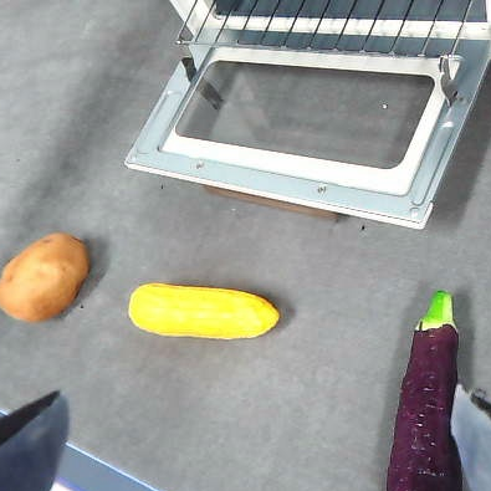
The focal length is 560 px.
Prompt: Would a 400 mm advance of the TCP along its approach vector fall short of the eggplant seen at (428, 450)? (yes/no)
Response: no

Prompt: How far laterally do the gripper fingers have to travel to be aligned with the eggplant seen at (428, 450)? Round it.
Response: right by 0.10 m

